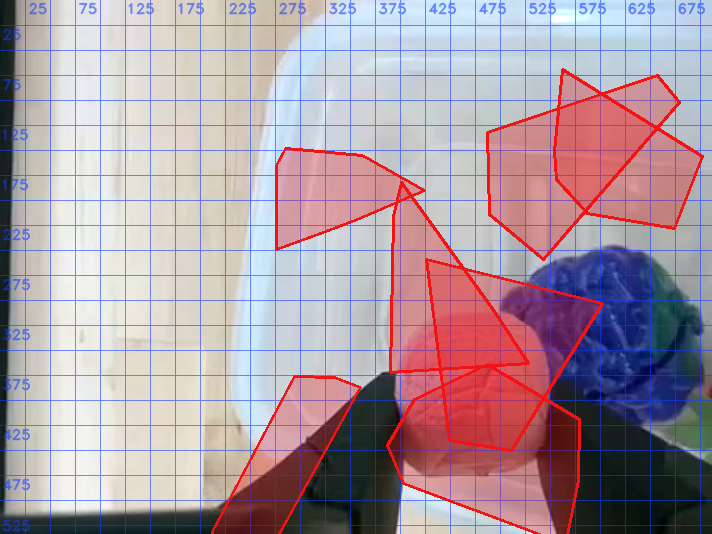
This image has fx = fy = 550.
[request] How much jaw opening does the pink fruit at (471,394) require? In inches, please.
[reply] ~1.0 inches
